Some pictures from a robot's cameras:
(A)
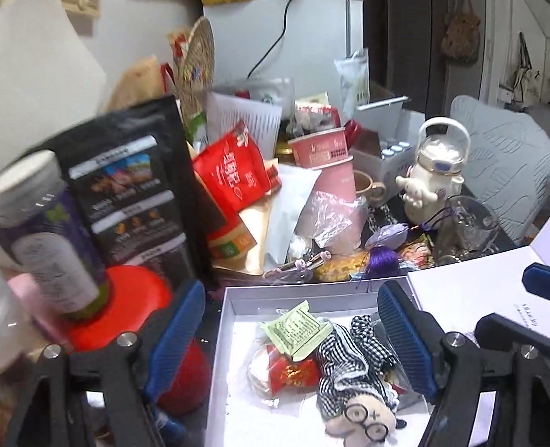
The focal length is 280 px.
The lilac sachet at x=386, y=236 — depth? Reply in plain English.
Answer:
35.3 centimetres, roughly.
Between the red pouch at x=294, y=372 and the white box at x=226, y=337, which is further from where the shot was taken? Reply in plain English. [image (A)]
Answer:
the white box
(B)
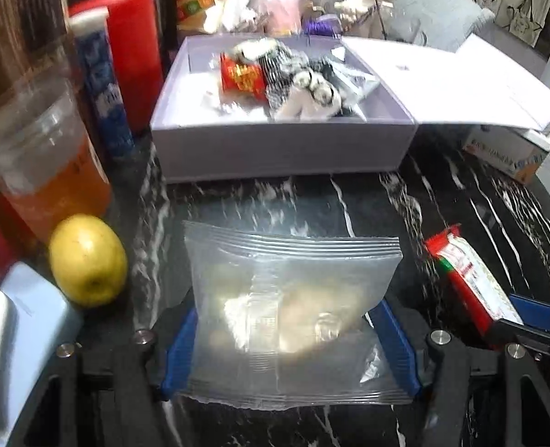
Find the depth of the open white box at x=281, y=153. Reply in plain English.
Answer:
That's 22.3 centimetres.
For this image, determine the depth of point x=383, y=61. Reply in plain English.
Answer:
Its depth is about 28.4 centimetres.
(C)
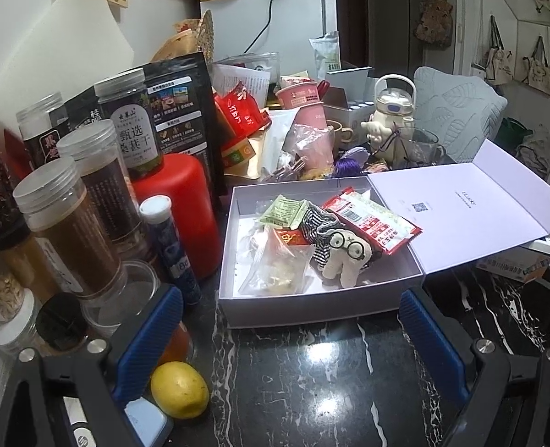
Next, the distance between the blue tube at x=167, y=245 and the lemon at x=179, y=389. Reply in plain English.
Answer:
Close to 14.5 centimetres.
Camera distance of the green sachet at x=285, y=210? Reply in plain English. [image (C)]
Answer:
It's 39.9 centimetres away.
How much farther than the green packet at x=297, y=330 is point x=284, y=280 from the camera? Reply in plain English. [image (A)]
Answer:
by 6.2 centimetres
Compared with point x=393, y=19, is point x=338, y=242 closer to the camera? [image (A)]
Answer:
Yep.
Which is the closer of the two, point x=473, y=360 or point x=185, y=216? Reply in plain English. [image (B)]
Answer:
That would be point x=473, y=360.
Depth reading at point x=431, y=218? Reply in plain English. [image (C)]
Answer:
Depth: 33.2 centimetres.
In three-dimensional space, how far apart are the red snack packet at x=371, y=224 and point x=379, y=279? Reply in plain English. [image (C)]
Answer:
Roughly 7.3 centimetres in a straight line.
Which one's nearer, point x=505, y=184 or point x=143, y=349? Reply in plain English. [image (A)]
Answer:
It's point x=143, y=349.
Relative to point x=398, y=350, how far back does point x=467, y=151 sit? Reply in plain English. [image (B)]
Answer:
That's about 22.1 centimetres.
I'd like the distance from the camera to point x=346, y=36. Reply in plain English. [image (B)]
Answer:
Depth: 41.6 centimetres.
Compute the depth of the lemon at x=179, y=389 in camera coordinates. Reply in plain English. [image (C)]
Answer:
That's 20.6 centimetres.
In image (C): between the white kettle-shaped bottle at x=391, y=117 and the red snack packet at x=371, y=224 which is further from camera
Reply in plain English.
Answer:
The white kettle-shaped bottle is the more distant one.
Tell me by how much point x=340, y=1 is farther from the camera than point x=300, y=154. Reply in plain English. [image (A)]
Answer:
27.4 centimetres more distance.
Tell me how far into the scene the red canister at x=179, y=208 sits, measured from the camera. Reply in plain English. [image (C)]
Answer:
I'd say 30.0 centimetres.
